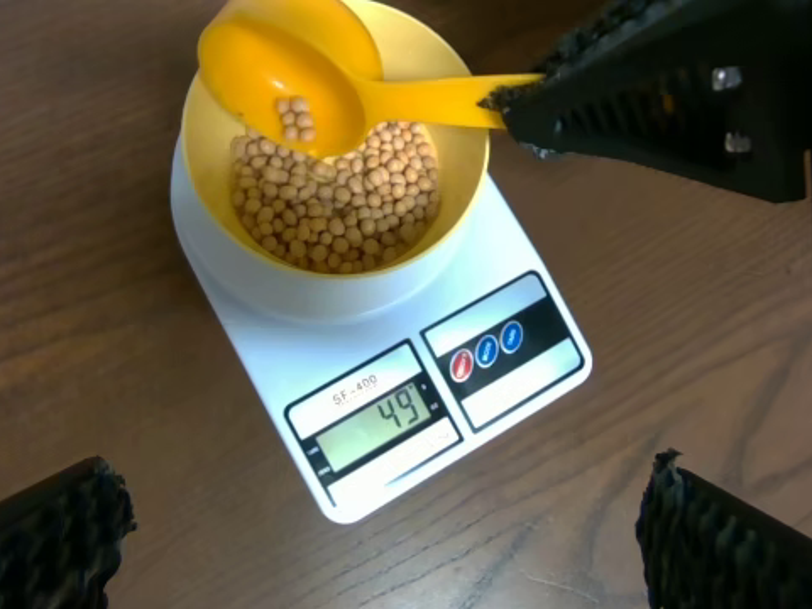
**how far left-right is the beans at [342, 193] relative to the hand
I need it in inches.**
0.7 inches left or so.

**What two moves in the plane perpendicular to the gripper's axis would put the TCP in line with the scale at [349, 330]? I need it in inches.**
Shift 0.7 inches left and 2.0 inches down.

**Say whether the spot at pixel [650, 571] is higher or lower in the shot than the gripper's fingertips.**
In the shot, the spot at pixel [650, 571] appears lower than the gripper's fingertips.

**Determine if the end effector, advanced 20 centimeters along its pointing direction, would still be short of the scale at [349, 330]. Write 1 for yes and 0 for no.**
0

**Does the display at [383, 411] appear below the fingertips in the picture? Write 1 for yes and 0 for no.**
0.

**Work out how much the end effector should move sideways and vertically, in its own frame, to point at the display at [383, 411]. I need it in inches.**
Move 0.1 inches left and 3.3 inches down.

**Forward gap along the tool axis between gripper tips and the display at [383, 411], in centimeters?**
13.6 centimeters along the approach axis.

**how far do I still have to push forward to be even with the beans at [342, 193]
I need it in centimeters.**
Something like 16.4 centimeters.

